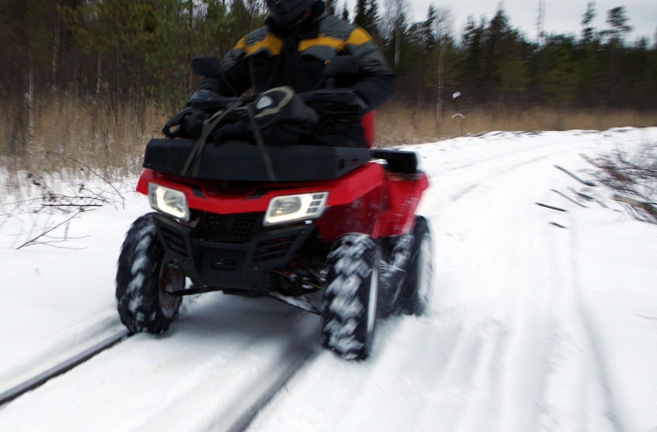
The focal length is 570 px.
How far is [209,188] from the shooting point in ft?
8.17

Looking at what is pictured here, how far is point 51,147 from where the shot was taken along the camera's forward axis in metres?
7.07

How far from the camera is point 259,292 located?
256 centimetres

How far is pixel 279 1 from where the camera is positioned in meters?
2.83

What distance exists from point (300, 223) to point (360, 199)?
0.36m

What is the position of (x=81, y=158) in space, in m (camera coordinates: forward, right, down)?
(7.12, -3.22, -0.75)

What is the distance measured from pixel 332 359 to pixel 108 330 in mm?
1096

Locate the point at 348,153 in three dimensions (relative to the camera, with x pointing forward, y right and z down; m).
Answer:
(2.44, 0.08, -0.26)

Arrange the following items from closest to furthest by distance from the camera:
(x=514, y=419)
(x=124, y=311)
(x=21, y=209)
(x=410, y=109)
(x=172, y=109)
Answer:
(x=514, y=419) < (x=124, y=311) < (x=21, y=209) < (x=172, y=109) < (x=410, y=109)

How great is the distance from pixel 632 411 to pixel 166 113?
8.53 metres

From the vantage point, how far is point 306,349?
2.67m

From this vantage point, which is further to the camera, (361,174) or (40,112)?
(40,112)

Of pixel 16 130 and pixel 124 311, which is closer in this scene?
pixel 124 311

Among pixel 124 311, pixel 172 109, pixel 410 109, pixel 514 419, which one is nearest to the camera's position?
pixel 514 419

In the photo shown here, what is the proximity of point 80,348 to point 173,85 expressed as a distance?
393 inches

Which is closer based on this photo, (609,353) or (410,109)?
(609,353)

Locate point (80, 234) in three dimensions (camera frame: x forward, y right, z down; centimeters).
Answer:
(452, -205, 16)

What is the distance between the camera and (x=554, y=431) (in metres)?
2.06

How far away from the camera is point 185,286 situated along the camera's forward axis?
3.06 meters

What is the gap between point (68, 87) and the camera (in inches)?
351

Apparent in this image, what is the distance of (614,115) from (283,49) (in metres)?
32.6

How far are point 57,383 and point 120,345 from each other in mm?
408

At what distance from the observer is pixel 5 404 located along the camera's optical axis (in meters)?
1.95
